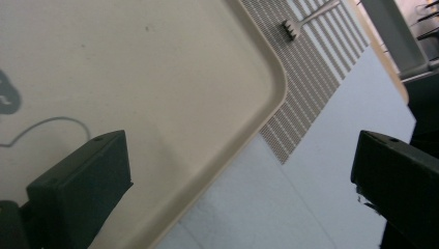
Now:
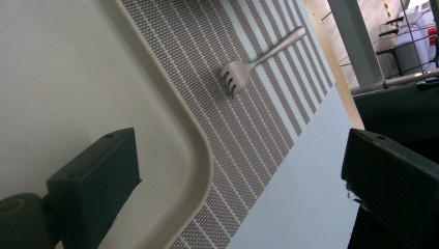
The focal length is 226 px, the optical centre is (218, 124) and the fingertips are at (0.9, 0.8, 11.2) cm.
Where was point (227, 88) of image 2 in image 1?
[288, 36]
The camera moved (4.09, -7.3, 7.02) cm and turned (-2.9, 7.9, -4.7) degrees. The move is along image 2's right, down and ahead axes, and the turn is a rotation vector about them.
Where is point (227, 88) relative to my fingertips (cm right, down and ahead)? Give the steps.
Match in image 1: (288, 36)
Lens distortion: small
With the camera's turn undone = (288, 36) rotated by (2.9, -7.9, 4.7) degrees = (263, 31)
Parallax in y = 31 - 88 = -57 px
Pixels from centre = 31 - 124 = -93 px
Depth = (focal length * move down - pixels from centre * move ahead) / parallax = (226 * (-7.3) - (-93) * 7.02) / (-57) = (-1649.8 - (-652.86)) / (-57) = -996.94 / (-57) = 17.5 cm
Right of the camera = (x - centre x) * depth / focal length = (227 - 218) * 17.5 / 226 = 0.7 cm
Down from the camera = (y - centre y) * depth / focal length = (88 - 124) * 17.5 / 226 = -2.8 cm
From the fingertips = (right, down, depth) - fingertips = (0.7, -2.8, 17.5) - (0.9, 0.8, 11.2) = (-0.2, -3.6, 6.3) cm
Would closing now pinch that exact spot? no
